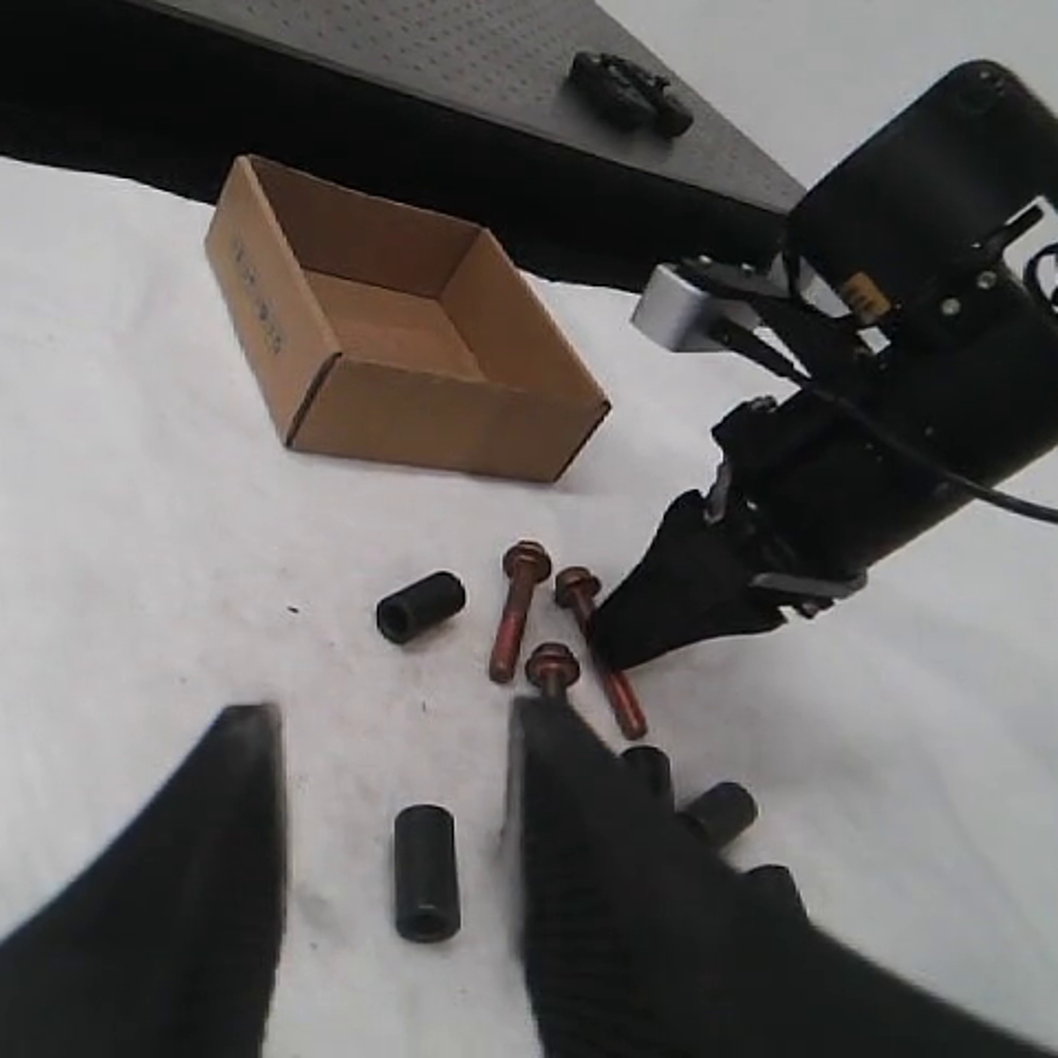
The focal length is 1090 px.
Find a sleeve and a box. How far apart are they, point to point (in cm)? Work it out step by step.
Sleeve: pixel (426, 871), depth ≈ 30.2 cm
Box: pixel (428, 422), depth ≈ 45.3 cm
Difference across the image ≈ 13.3 cm
Depth difference = 45.3 - 30.2 = 15.1 cm
Total distance = √(difference across the image² + depth difference²) = √(13.3² + 15.1²) = 20.1 cm
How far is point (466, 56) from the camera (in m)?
0.800
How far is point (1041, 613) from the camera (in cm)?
67.5
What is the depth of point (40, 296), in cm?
44.1
